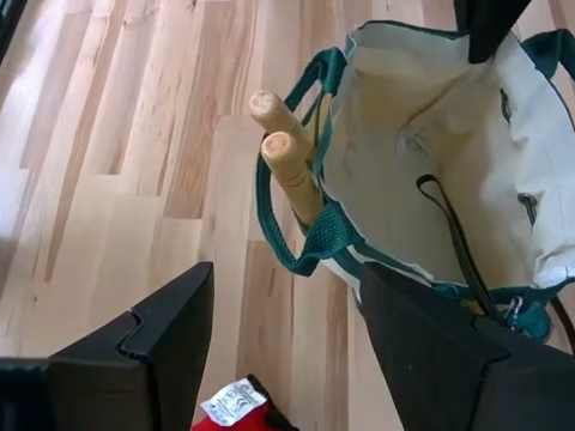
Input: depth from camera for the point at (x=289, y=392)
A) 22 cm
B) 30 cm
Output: B)
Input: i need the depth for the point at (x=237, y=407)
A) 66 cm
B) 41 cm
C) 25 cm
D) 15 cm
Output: C)
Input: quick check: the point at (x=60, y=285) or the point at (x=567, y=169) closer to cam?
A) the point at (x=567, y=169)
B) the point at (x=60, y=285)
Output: A)
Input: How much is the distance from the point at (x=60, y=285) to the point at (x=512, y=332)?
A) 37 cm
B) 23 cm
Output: A)
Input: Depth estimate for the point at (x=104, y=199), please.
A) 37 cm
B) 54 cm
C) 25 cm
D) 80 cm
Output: A)
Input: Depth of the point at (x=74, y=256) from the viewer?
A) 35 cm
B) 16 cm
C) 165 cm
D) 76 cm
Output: A)
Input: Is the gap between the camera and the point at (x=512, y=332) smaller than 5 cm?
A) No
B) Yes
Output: A)
